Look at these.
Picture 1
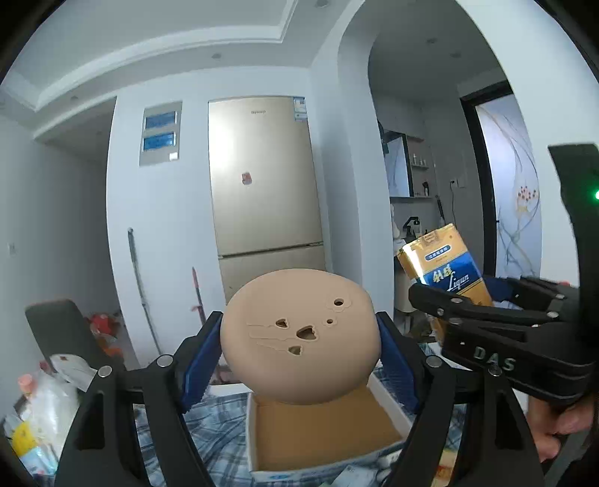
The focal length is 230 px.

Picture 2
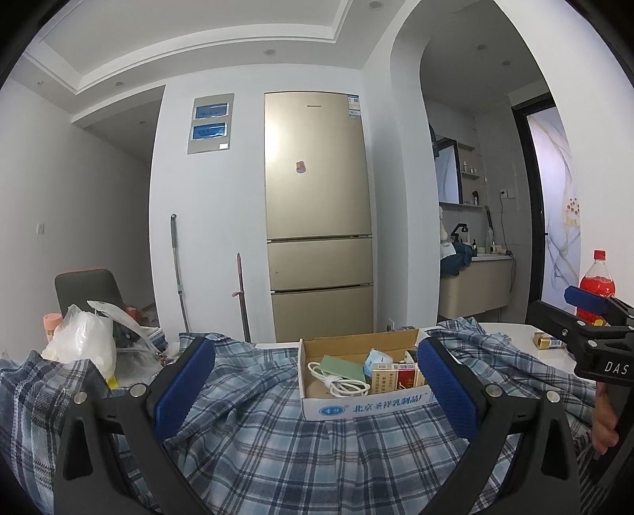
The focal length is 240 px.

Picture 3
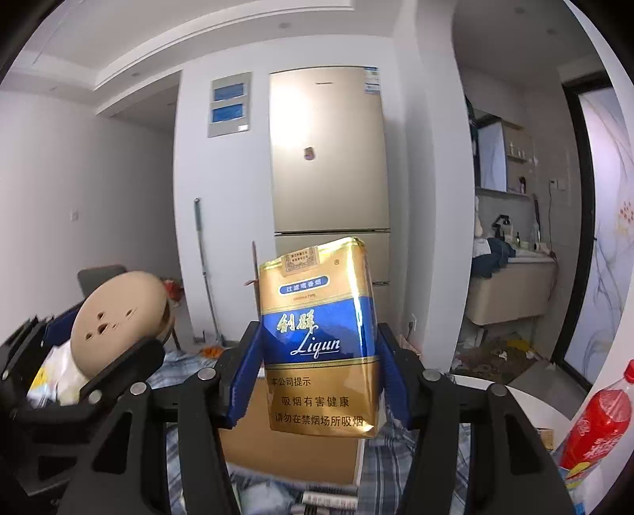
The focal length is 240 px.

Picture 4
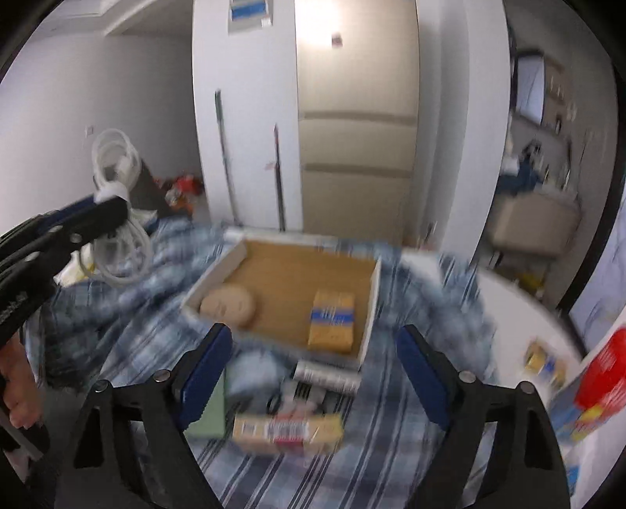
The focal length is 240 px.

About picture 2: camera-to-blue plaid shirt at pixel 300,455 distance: 20.8 cm
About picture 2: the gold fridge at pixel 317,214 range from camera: 116.7 cm
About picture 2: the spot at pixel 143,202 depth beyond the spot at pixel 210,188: 148.2 cm
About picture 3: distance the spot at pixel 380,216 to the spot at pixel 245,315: 126.7 cm
